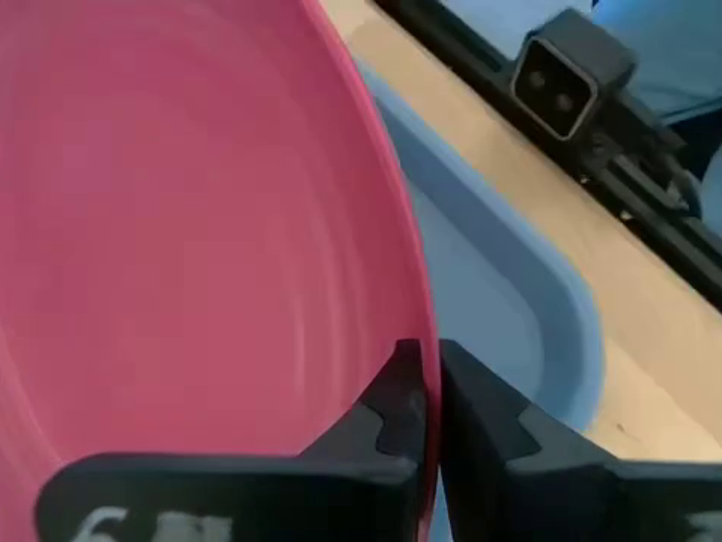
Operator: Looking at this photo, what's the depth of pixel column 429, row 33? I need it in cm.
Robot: 28.8 cm
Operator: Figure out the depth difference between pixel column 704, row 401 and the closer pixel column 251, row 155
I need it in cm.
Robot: 9.5 cm
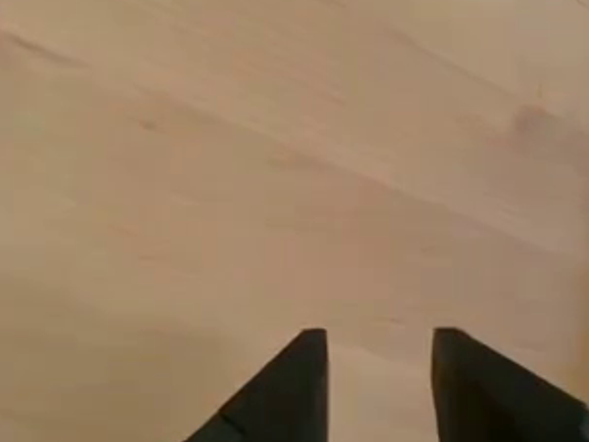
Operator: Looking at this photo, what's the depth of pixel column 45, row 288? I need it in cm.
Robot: 15.0 cm
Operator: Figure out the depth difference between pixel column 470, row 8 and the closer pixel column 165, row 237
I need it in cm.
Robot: 5.0 cm
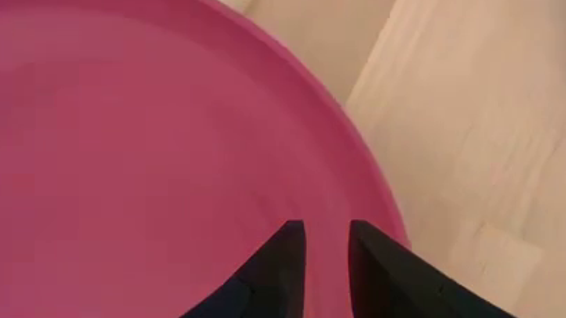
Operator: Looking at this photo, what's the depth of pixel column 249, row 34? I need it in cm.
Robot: 16.6 cm
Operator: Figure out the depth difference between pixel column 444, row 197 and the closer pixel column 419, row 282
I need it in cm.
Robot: 9.9 cm
